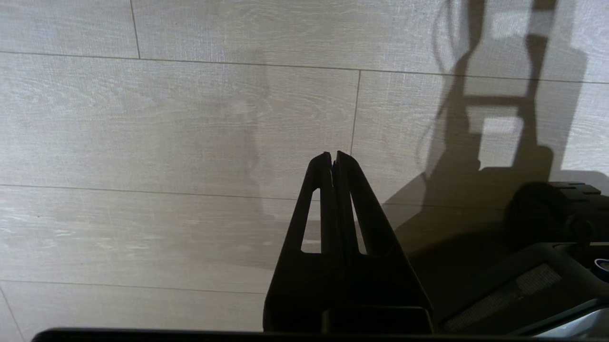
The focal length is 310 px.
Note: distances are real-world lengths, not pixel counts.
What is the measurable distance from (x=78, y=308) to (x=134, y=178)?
334mm

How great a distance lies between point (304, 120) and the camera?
0.427m

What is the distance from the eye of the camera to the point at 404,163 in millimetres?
449

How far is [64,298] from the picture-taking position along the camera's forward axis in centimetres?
58.2

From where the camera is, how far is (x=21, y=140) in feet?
1.483

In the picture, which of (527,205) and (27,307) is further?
(27,307)

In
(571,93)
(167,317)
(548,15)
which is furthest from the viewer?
(167,317)

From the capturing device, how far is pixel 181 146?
1.466ft

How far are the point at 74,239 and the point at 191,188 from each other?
243 millimetres

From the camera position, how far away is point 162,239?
1.693 feet

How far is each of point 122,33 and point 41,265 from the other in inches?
17.69

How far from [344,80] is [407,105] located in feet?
0.301

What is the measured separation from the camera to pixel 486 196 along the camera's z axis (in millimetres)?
467

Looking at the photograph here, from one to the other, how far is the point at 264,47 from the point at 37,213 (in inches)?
18.28

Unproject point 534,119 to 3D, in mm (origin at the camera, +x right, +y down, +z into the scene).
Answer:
(307, -73, 418)

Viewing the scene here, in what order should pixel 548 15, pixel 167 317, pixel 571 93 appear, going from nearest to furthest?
pixel 548 15, pixel 571 93, pixel 167 317

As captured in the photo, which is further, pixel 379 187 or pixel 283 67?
pixel 379 187

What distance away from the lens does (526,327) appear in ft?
0.851

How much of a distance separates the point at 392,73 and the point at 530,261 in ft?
0.848

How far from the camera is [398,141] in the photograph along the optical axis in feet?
1.431

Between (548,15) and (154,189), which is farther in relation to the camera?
(154,189)

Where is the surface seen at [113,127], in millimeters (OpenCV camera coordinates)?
(-273, -66, 438)

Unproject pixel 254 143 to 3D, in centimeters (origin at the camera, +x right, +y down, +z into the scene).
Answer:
(-7.3, -4.3, 44.2)
